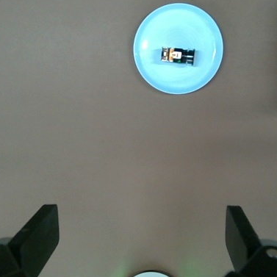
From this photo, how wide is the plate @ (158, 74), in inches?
Approximately 7.4in.
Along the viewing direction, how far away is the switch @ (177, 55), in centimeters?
Looks like 58.0cm.
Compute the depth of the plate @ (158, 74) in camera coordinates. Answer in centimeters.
About 61.6cm from the camera.
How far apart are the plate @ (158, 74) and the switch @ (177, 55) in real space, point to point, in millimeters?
The distance is about 63mm.
